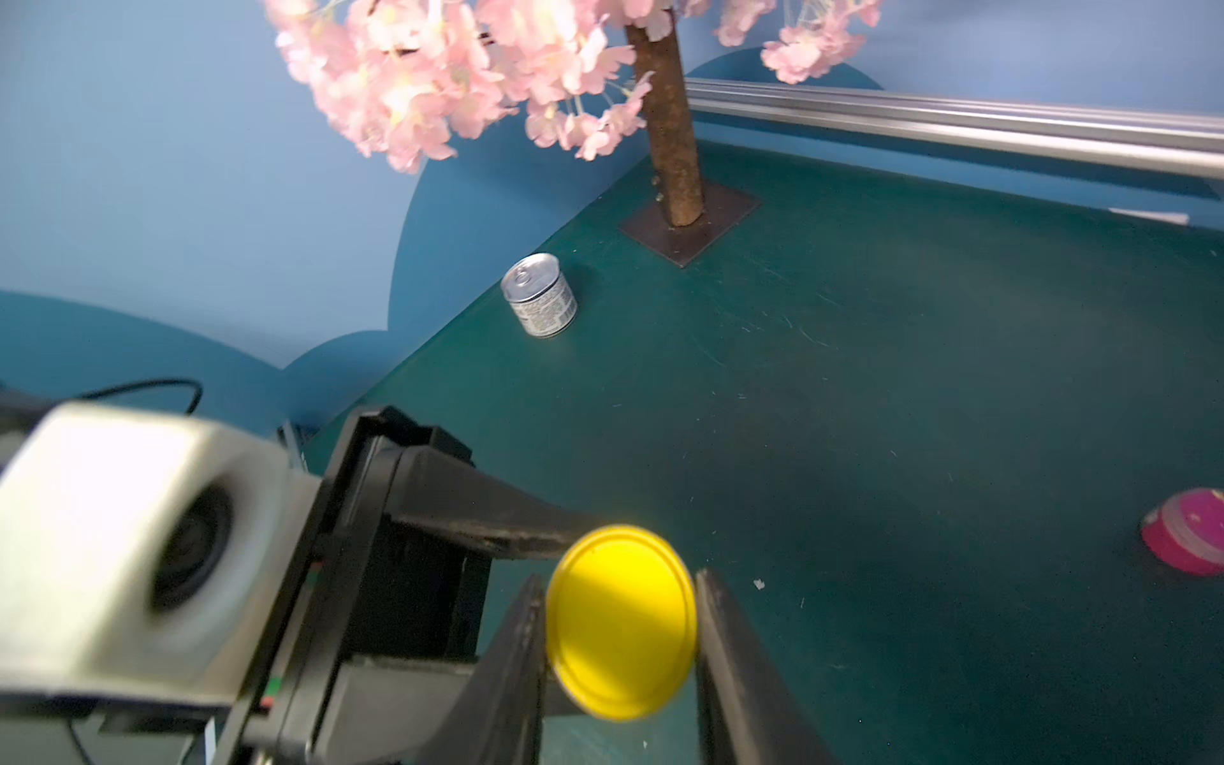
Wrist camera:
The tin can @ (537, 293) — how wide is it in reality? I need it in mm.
69 mm
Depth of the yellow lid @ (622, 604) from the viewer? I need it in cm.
9 cm
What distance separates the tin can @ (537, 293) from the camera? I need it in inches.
19 in
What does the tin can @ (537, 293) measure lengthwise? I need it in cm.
10 cm
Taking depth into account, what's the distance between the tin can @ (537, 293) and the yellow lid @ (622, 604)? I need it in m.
0.43 m
